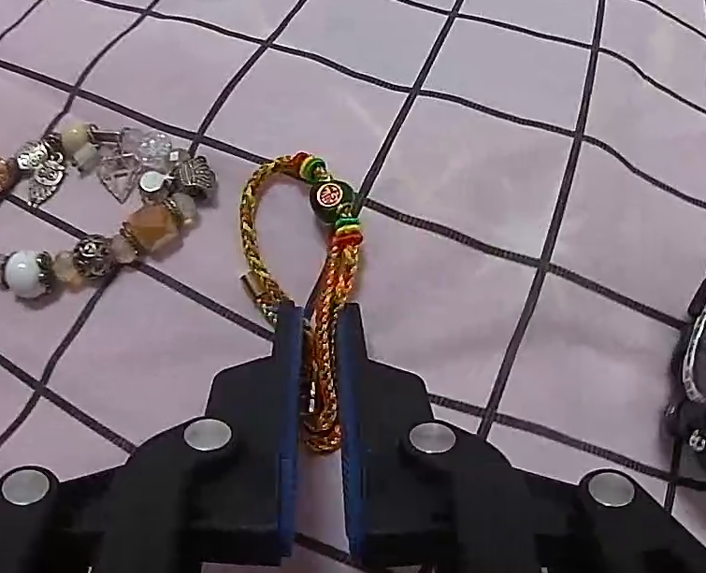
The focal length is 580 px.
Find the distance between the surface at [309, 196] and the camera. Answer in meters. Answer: 0.138 meters
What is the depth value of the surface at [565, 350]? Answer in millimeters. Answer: 122 millimeters
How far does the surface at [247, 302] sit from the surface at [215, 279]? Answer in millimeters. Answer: 10 millimeters
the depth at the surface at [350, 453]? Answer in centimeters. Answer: 8.3 centimeters
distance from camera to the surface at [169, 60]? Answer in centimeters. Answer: 15.8 centimeters
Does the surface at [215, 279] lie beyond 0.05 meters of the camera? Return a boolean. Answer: true
